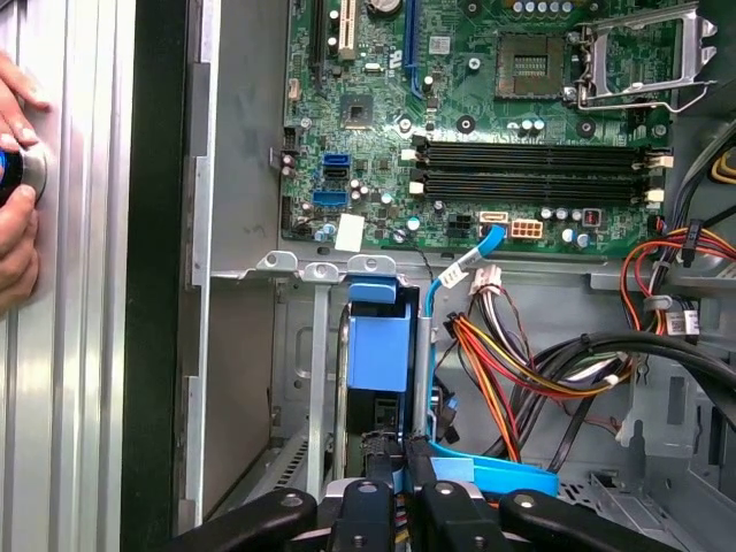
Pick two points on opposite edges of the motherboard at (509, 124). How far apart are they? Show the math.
Physical size ≈ 24.7 cm
Edges: (285, 117), (669, 129)
Size in the image = √((669 − 285)² + (129 − 117)²) = 384 px
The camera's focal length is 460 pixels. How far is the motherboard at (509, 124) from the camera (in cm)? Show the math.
Distance from the camera = focal length × physical size ÷ size in the image = 460 × 24.7 ÷ 384 = 29.6 cm
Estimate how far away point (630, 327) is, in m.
0.28
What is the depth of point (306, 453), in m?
0.29
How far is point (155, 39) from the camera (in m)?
0.15
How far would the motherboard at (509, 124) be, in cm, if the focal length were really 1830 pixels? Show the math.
Distance from the camera = focal length × physical size ÷ size in the image = 1830 × 24.7 ÷ 384 = 117.7 cm
